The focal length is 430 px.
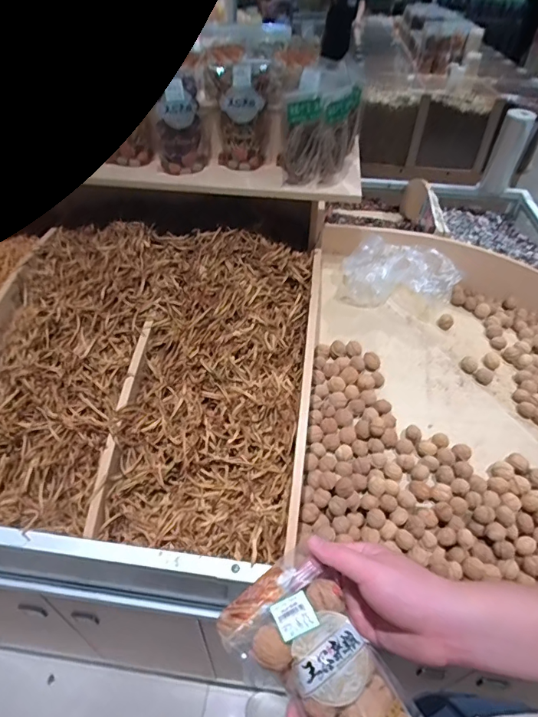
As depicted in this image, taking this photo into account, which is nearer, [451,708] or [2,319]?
[451,708]

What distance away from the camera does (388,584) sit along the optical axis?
0.362m

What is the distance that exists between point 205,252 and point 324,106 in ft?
1.102

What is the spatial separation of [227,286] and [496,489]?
58.9 cm

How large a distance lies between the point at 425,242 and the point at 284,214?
33.0 cm

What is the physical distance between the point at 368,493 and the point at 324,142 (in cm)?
59.8

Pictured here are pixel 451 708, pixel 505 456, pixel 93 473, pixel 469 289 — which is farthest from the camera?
pixel 469 289

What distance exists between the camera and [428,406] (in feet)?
2.696

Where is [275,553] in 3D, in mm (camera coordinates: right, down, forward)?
(10, 302, 667)

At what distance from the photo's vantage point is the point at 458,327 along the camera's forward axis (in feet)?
3.129

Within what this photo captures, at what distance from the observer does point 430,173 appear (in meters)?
2.310

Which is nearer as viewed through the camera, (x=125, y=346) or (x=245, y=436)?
(x=245, y=436)

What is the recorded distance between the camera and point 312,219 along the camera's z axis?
895mm

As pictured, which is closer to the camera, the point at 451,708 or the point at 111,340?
the point at 451,708

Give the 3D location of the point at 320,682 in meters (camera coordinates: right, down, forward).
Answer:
(0.040, 0.248, 0.330)

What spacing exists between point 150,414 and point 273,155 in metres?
0.538

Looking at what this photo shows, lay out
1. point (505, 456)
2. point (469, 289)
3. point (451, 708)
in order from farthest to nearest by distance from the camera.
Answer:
point (469, 289) > point (505, 456) > point (451, 708)

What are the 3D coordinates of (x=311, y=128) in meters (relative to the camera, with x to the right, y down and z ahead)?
(0.071, -0.387, 0.725)

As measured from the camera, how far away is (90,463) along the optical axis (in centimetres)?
69.2

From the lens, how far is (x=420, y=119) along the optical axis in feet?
6.764

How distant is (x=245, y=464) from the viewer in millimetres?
690

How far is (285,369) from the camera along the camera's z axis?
777 mm

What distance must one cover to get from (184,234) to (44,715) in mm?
1269
